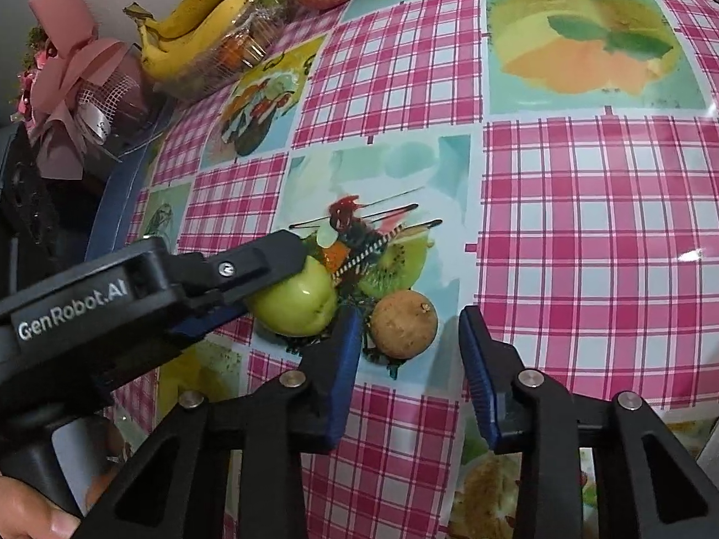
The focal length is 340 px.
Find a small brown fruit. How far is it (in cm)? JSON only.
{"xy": [403, 323], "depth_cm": 11.9}
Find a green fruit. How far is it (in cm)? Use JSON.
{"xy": [299, 306], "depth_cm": 13.6}
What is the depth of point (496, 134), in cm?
14.9
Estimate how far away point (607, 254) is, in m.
0.113
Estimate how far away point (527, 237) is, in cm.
12.9
